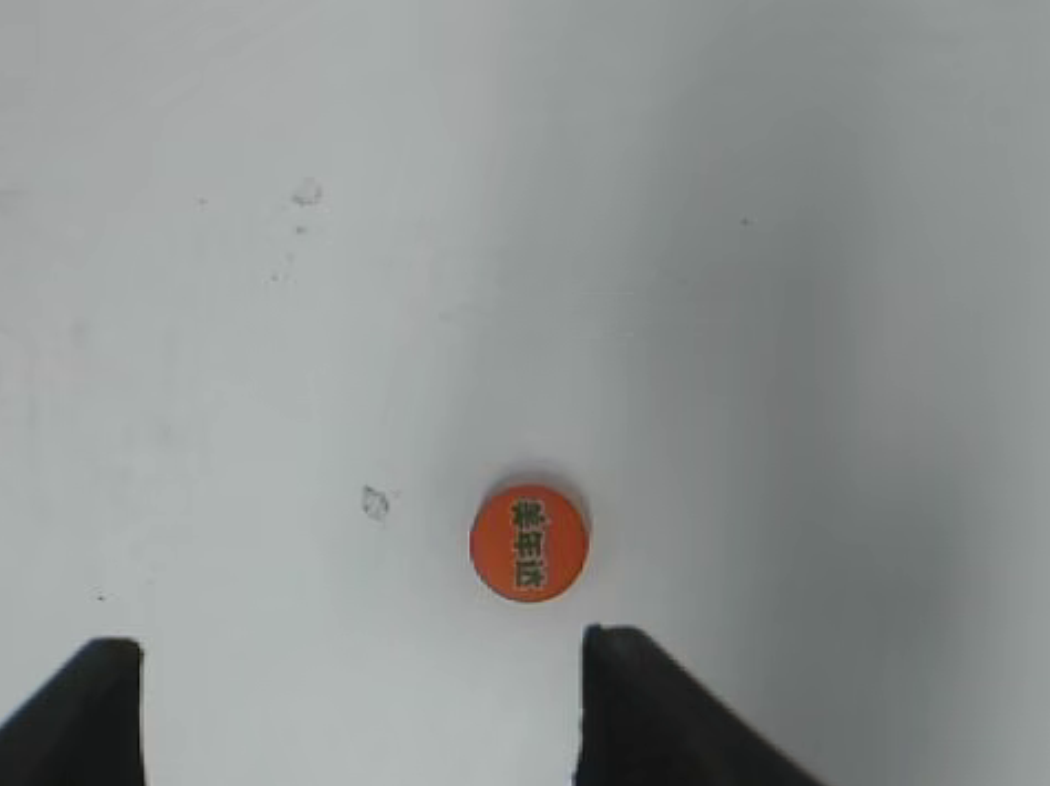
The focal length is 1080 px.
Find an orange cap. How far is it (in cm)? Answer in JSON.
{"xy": [532, 532], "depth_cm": 25.9}
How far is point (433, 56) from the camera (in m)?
0.277
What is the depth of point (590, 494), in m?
0.269
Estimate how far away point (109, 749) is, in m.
0.104
